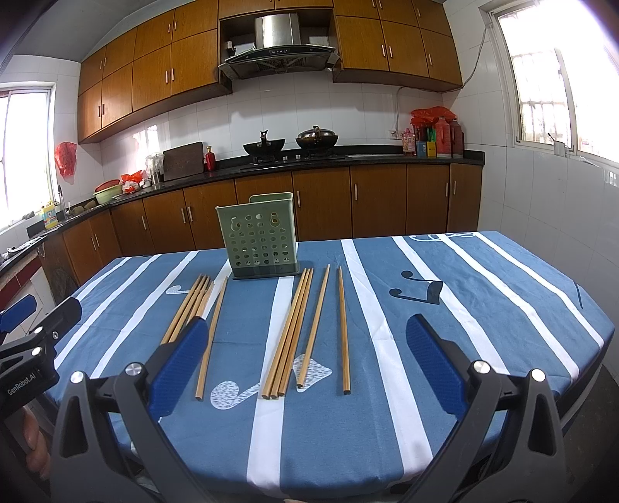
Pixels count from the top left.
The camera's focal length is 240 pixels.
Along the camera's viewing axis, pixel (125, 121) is 1.40 metres out.
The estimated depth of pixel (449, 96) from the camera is 1.60 metres.
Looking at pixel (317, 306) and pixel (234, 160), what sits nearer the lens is pixel (317, 306).
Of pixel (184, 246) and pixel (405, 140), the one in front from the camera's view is pixel (184, 246).
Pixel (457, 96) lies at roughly 1.49 metres from the camera.
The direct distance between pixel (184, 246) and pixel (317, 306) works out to 1.56 metres.
